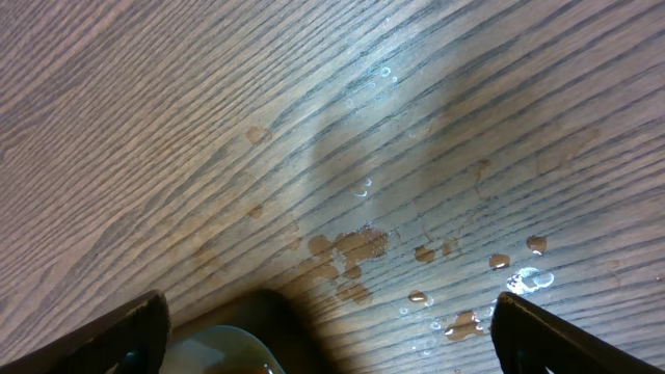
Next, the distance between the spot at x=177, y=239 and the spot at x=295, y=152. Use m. The distance is about 0.103 m.
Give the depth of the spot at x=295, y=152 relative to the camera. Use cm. Maybe 17.9 cm.
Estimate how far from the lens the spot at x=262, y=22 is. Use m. Close to 0.164 m.
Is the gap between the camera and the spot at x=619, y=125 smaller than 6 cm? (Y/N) N
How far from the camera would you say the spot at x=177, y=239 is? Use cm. Its depth is about 21.6 cm.
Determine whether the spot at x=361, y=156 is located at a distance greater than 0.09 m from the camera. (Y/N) Y
